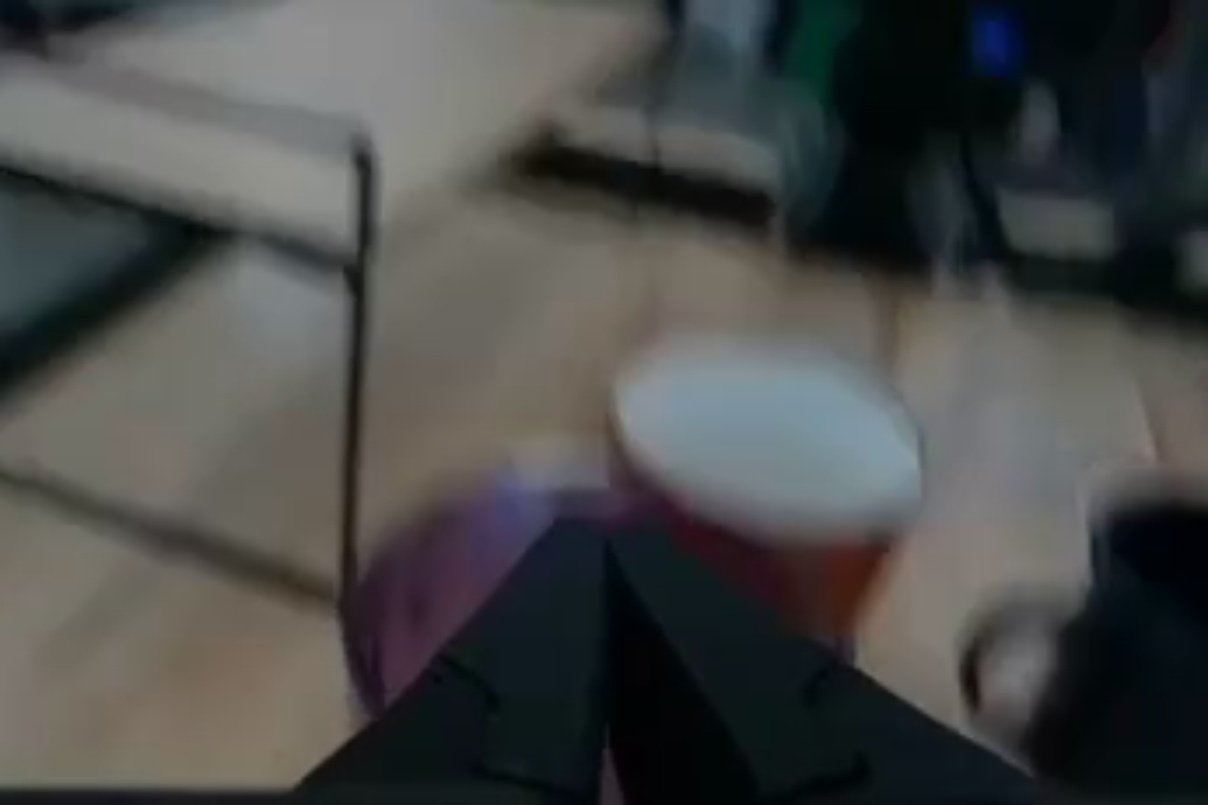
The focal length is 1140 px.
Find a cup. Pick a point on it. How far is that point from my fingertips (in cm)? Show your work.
Where the fingertips would meet: at (611, 579), depth ≈ 11.0 cm
Cup: at (758, 435), depth ≈ 33.5 cm
Forward = object depth − fingertip depth = 33.5 − 11.0 = 22.5 cm
Right of the fingertips ≈ 6.4 cm
Down from the fingertips ≈ -0.3 cm
Straight-line distance = √(forward² + right² + down²) = √(22.5² + 6.4² + (-0.3)²) = 23.4 cm
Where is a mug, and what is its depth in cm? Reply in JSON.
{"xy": [1153, 701], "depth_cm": 33.3}
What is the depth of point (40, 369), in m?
0.53
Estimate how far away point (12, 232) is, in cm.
239.6
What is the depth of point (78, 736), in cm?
35.5
